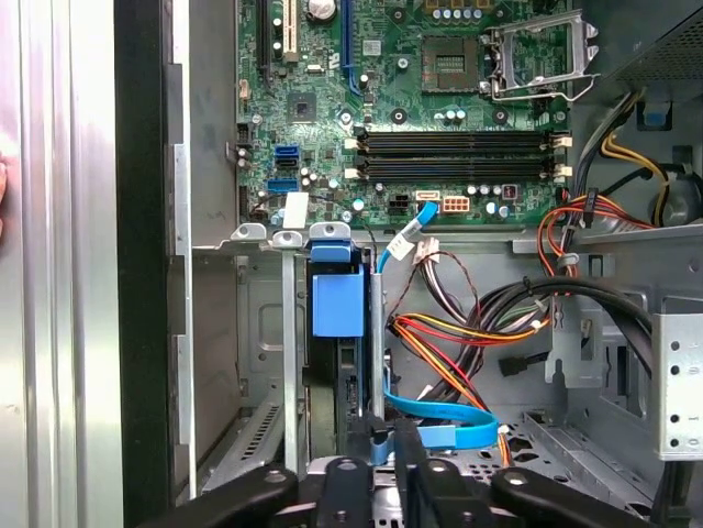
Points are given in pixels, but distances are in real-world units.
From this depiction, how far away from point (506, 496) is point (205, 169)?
0.748 ft

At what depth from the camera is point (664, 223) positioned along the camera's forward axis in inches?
12.76

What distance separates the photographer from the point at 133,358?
167 millimetres

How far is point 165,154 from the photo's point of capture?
0.551ft

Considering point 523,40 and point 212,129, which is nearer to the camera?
point 212,129

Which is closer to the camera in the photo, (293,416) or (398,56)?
(293,416)

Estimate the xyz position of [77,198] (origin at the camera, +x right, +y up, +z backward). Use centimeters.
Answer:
(-21.9, 5.7, -34.4)

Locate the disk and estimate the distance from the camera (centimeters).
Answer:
(337, 295), 18.3 centimeters

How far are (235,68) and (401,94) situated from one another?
12.4cm

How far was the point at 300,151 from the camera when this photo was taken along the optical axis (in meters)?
0.320

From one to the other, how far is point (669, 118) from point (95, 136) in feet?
1.465

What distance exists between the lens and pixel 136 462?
168 millimetres

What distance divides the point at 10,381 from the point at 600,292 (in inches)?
17.13

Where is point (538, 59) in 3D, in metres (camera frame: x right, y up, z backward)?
(0.136, 0.153, -0.314)

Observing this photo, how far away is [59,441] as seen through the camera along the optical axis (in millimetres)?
346

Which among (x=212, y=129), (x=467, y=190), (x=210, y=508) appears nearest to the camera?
(x=210, y=508)

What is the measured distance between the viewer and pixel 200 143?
249mm

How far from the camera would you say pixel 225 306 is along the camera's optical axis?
303 millimetres
